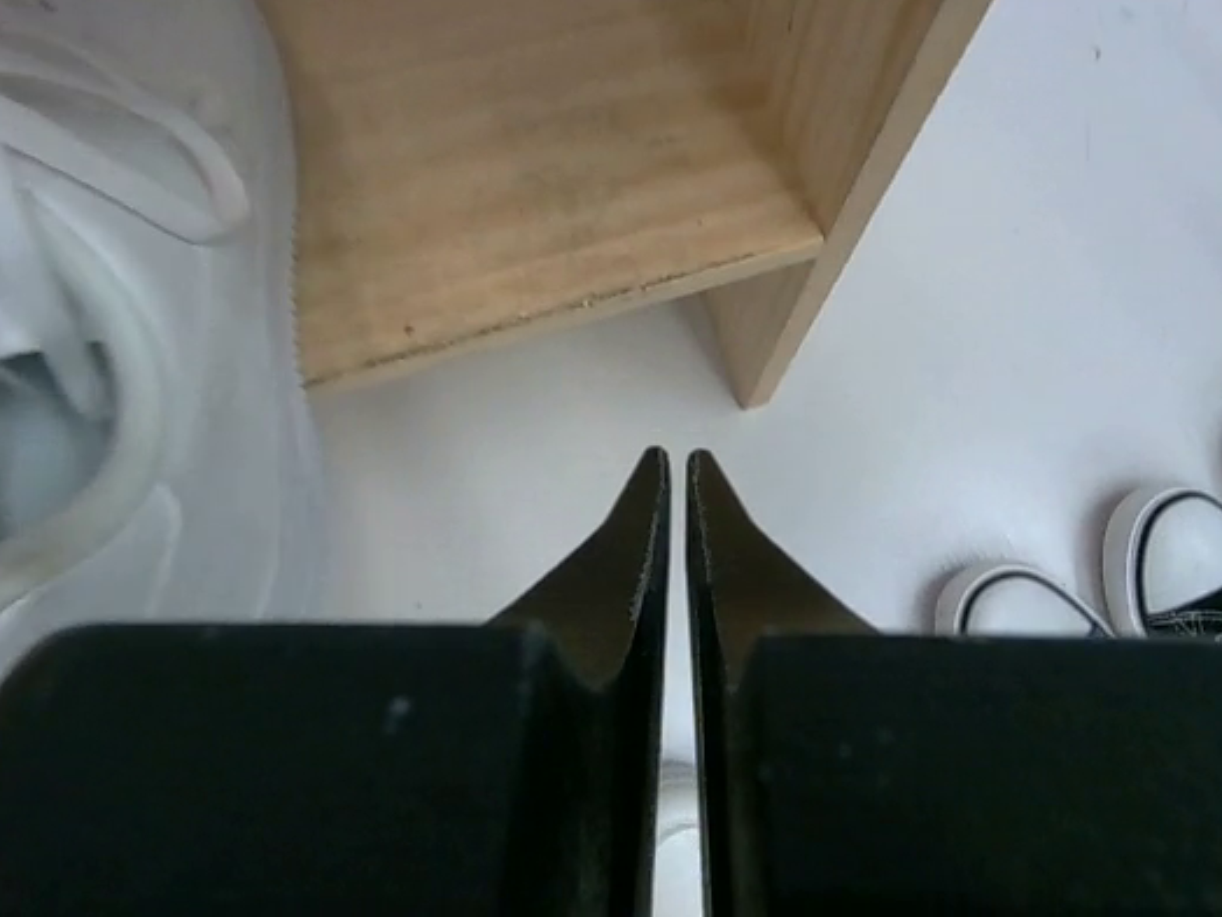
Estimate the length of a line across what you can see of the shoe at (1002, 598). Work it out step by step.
Actual span: about 7.0 cm
Edge pixels: (938, 597), (1081, 600)
Apparent span = sqrt((1081 - 938)^2 + (600 - 597)^2) = 143 px
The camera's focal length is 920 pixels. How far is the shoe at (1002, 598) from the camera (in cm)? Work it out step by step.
Distance from the camera = focal length * actual span / apparent span = 920 * 7.0 / 143 = 45.0 cm
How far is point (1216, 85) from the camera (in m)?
0.601
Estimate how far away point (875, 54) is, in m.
0.230
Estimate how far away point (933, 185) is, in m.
0.559
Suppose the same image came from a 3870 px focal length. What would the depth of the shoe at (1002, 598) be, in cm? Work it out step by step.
Distance from the camera = focal length * actual span / apparent span = 3870 * 7.0 / 143 = 189.4 cm
